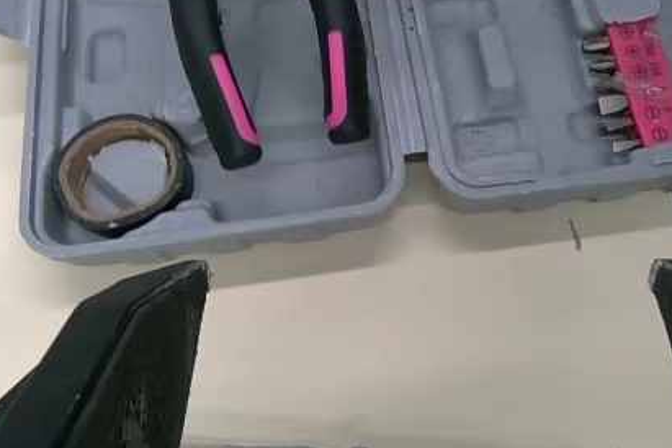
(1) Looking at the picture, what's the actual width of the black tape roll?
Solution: 4.1 centimetres
